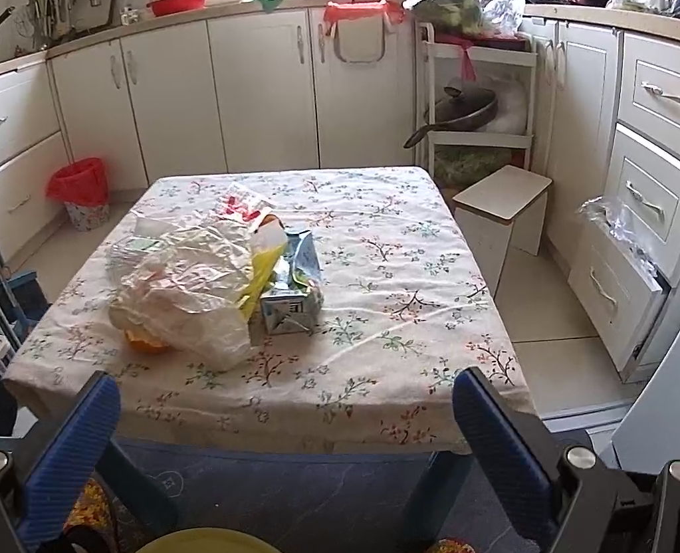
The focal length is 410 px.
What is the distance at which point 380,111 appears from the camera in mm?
1410

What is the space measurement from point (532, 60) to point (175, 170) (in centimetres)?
141.4

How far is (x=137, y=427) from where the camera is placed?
0.313m

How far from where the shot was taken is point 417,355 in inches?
13.68

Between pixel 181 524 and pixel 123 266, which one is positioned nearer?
pixel 123 266

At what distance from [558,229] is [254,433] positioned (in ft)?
3.646

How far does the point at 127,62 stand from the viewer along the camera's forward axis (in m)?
1.277

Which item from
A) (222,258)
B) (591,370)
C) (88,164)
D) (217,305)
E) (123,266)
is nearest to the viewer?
(217,305)

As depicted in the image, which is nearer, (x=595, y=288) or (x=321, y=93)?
(x=595, y=288)

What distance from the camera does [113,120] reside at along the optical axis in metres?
1.412

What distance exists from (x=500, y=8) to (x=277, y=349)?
1.261m

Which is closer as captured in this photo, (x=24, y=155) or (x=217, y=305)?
(x=217, y=305)

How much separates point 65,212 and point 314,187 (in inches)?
56.48

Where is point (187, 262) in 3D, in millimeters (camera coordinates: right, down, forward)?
(-146, -13, 373)

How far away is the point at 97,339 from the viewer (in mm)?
364

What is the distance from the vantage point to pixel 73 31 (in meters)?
1.454

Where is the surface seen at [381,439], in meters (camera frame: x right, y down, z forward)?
(0.035, 0.127, 0.303)

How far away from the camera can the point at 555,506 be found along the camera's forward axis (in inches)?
2.51

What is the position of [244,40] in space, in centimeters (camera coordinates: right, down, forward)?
(-31.8, -84.6, 126.0)

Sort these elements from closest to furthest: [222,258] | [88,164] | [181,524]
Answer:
[222,258]
[181,524]
[88,164]

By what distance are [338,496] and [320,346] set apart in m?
0.432

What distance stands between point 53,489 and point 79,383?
0.308 meters

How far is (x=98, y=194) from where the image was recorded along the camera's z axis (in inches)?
56.24
